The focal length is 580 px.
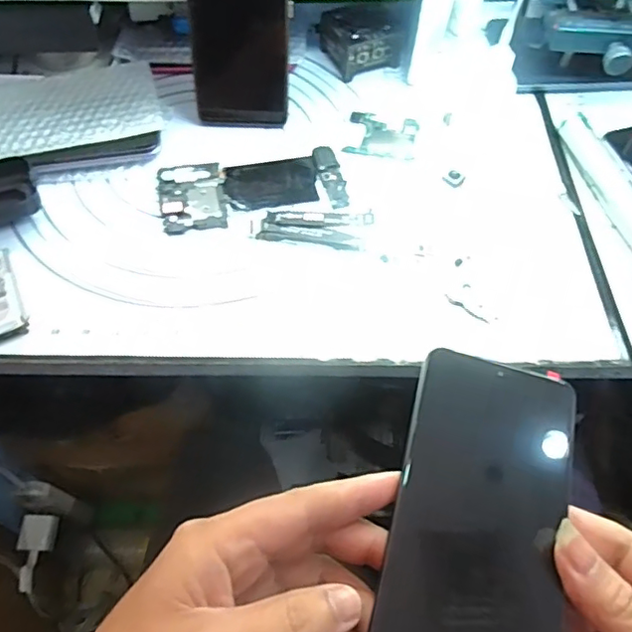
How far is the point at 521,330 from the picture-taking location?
1.294 feet

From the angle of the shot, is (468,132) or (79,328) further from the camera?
(468,132)

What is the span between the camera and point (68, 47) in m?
0.469

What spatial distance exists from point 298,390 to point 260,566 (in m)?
0.560

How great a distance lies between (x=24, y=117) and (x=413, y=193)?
12.22 inches

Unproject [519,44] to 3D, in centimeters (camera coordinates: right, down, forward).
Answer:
(19.2, -25.7, 54.6)

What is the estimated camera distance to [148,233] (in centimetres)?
42.4

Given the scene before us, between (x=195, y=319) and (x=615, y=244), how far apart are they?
1.018 ft

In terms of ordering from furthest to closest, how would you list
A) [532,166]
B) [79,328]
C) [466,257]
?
1. [532,166]
2. [466,257]
3. [79,328]

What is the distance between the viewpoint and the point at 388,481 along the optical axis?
0.859 feet

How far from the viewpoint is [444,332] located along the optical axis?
0.394 metres

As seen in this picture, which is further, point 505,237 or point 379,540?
point 505,237

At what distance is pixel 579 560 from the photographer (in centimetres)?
24.0

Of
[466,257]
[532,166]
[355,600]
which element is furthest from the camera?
[532,166]

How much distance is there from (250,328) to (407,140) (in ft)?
0.705

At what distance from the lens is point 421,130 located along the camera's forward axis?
48.7 centimetres

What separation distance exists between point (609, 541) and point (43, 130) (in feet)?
1.474

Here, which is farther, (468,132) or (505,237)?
(468,132)

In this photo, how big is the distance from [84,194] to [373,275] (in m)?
0.230

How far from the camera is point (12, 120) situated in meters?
0.443

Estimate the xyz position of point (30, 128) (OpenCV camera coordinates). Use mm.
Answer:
(-220, -144, 438)

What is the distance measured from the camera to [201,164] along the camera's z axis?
18.07 inches

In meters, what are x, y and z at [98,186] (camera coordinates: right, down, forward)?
(-0.169, -0.101, 0.447)
